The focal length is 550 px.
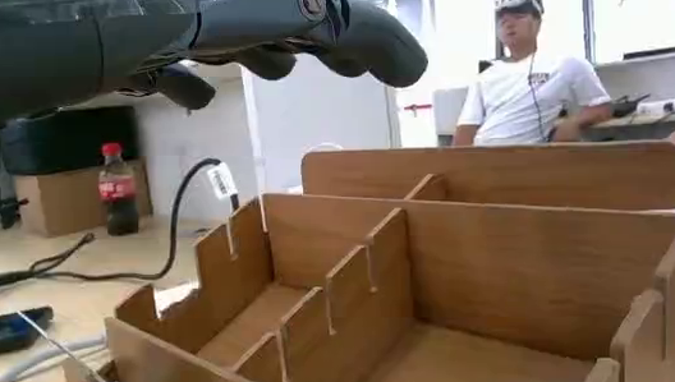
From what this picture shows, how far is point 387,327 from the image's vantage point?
226 millimetres

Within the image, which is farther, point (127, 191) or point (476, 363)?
point (127, 191)

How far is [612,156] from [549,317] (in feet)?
0.196

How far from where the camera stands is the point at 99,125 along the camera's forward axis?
105.3 centimetres

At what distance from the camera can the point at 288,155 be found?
0.545 metres

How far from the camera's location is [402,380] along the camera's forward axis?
8.19 inches

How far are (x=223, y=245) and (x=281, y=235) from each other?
0.032 meters

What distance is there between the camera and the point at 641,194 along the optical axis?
0.194 m

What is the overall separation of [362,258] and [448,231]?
0.035m

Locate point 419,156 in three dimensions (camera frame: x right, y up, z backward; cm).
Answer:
(3.7, 1.6, -25.6)

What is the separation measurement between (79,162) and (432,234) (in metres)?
0.968

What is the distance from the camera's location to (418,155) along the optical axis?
0.840 feet

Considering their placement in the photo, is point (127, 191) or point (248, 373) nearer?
point (248, 373)

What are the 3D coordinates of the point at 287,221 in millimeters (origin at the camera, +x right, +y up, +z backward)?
(-28, -16, -291)

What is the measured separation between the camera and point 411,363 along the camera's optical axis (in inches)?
8.45

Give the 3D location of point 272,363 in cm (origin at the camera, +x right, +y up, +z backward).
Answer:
(-2.3, -6.0, -18.9)

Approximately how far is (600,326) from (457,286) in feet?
0.173

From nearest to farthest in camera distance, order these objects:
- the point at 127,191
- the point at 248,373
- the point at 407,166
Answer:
1. the point at 248,373
2. the point at 407,166
3. the point at 127,191

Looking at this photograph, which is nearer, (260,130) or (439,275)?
(439,275)

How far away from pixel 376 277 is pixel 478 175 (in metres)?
0.062

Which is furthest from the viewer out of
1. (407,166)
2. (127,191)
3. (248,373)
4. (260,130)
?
(127,191)

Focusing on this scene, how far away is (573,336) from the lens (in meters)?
0.192

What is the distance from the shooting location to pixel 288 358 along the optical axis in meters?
0.192
